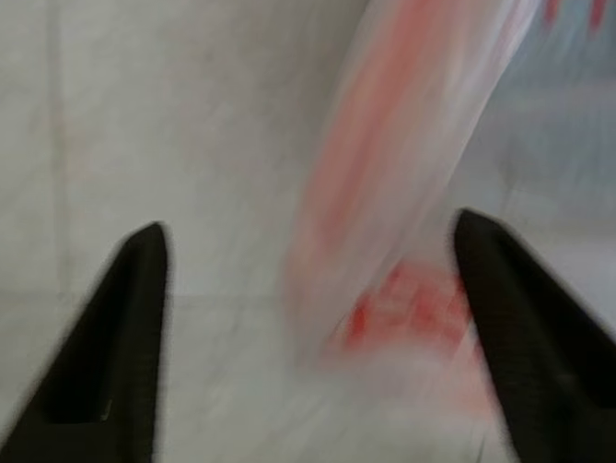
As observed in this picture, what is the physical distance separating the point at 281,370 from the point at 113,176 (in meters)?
0.17

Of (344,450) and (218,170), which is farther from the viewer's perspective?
(344,450)

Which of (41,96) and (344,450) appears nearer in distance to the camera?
(41,96)

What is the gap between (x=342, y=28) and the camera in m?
0.37

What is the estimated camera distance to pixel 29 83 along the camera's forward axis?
1.138 feet

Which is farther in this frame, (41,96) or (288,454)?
(288,454)

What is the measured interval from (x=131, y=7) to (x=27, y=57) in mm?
67

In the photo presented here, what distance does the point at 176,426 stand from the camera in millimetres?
418

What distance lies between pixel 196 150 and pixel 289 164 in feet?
0.19

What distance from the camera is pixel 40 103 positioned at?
0.35 m

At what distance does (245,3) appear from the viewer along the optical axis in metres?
0.35

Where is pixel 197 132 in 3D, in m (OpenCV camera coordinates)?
(-0.068, -0.060, 0.367)

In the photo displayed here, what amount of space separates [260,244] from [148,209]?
0.07 metres

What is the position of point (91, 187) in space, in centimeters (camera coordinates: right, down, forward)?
(-13.5, -2.7, 36.7)

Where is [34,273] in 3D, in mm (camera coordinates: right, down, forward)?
(-176, 27, 375)

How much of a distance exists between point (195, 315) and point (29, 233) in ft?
0.39

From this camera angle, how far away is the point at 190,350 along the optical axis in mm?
403

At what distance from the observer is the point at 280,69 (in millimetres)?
366

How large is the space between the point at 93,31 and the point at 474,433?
38.6 centimetres

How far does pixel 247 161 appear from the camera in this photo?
0.38m

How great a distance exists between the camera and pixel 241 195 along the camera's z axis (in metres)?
0.38
